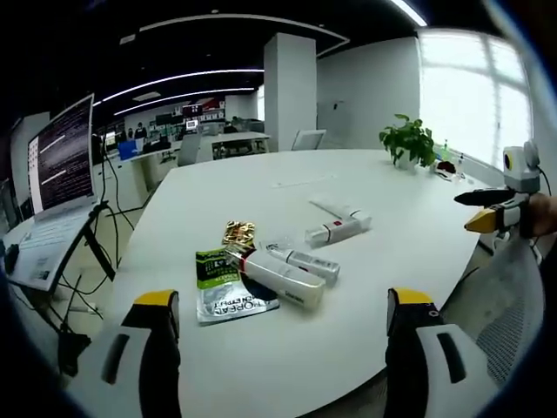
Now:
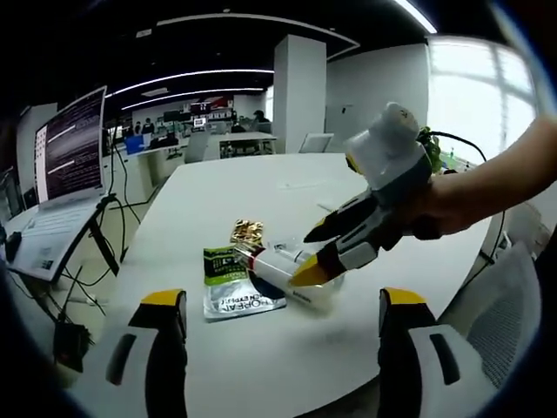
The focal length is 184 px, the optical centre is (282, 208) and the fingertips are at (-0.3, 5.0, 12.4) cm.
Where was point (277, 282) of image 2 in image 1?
[268, 283]
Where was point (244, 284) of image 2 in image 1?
[237, 286]
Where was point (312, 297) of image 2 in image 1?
[305, 297]
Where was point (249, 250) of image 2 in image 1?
[239, 252]
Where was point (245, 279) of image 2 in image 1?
[237, 281]
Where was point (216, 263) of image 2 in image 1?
[208, 266]
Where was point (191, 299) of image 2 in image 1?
[183, 301]
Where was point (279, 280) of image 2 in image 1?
[271, 281]
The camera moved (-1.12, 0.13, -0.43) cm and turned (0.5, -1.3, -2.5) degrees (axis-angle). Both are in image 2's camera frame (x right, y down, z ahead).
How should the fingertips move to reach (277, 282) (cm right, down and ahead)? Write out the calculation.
In image 1: (268, 283)
Lens distortion: small
Without the rotation = (268, 283) rotated by (-0.5, 1.3, 2.5) degrees = (269, 284)
Disparity in x = 269 − 277 = -8 px, too small to triangulate
Depth ≈ 25.3 cm
Right of the camera ≈ -0.8 cm
Down from the camera ≈ 10.8 cm
Offset = (right, down, depth) − fingertips = (-0.8, 10.8, 25.3) − (-0.3, 5.0, 12.4) = (-0.5, 5.8, 12.9) cm
Between the fingers? no
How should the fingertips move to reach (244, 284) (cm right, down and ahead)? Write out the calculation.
In image 1: (237, 286)
Lens distortion: small
Without the rotation = (237, 286) rotated by (-0.5, 1.3, 2.5) degrees = (238, 286)
Disparity in x = 238 − 244 = -6 px, too small to triangulate
Depth ≈ 26.8 cm
Right of the camera ≈ -5.9 cm
Down from the camera ≈ 11.9 cm
Offset = (right, down, depth) − fingertips = (-5.9, 11.9, 26.8) − (-0.3, 5.0, 12.4) = (-5.6, 6.9, 14.4) cm
Between the fingers? no
